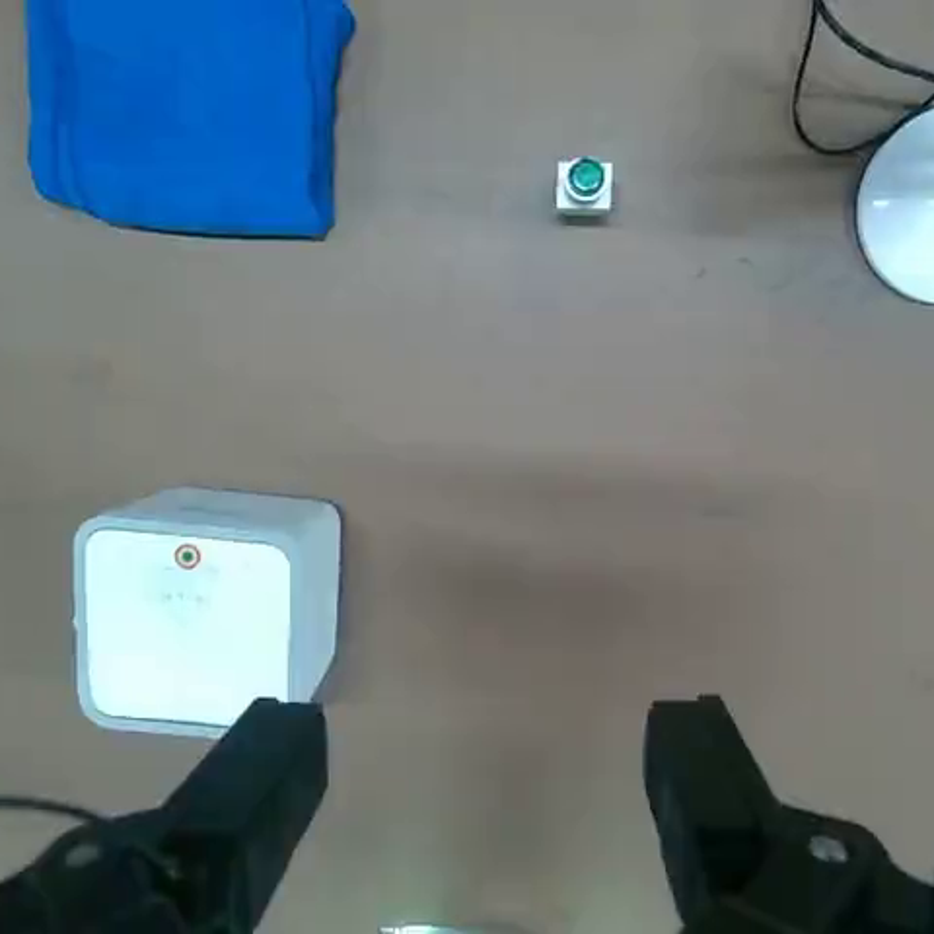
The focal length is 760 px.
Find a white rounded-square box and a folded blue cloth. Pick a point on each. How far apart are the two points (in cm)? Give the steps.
White rounded-square box: pixel (201, 608), depth: about 48.9 cm
Folded blue cloth: pixel (189, 107), depth: about 51.1 cm
Gap in the image plane: about 33.9 cm
Depth gap = 51.1 - 48.9 = 2.2 cm
Total distance = sqrt(gap in the image plane^2 + depth gap^2) = sqrt(33.9^2 + 2.2^2) = 34.0 cm
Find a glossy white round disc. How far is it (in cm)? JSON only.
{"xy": [923, 207], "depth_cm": 53.6}
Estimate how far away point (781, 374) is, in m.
0.574
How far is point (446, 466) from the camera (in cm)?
58.9
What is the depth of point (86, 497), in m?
0.595
